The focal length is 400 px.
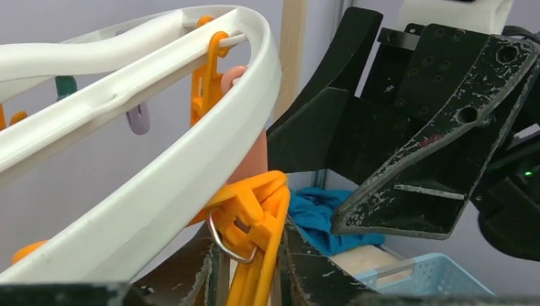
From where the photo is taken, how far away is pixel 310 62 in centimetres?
83.2

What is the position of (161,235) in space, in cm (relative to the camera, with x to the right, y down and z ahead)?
(-2.7, 2.1, 9.6)

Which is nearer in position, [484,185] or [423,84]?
[423,84]

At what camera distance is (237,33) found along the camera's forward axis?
0.624 ft

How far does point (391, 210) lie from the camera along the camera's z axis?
0.19 m

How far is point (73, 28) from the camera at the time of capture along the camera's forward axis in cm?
51.3

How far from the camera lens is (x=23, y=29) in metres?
0.47

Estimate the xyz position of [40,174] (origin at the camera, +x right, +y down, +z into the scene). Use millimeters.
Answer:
(-330, 31, 549)

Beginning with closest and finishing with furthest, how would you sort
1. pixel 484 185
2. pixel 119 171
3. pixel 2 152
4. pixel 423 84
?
1. pixel 2 152
2. pixel 423 84
3. pixel 484 185
4. pixel 119 171

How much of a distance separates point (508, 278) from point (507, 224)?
567 mm

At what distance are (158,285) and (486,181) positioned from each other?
0.25m

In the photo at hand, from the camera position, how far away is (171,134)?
67.8cm

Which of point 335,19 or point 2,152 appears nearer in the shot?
point 2,152

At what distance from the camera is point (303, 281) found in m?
0.08

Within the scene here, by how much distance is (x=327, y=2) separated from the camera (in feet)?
2.60

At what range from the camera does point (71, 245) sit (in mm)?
83

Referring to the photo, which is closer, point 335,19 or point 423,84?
point 423,84

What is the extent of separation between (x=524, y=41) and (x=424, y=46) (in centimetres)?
4.9

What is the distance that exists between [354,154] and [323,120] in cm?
3.3

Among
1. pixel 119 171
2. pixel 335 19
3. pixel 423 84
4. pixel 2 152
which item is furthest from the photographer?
pixel 335 19

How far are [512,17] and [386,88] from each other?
0.52 meters

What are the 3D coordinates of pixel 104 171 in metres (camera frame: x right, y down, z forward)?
(-0.264, 0.030, 0.615)

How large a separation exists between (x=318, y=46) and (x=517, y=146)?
0.61m
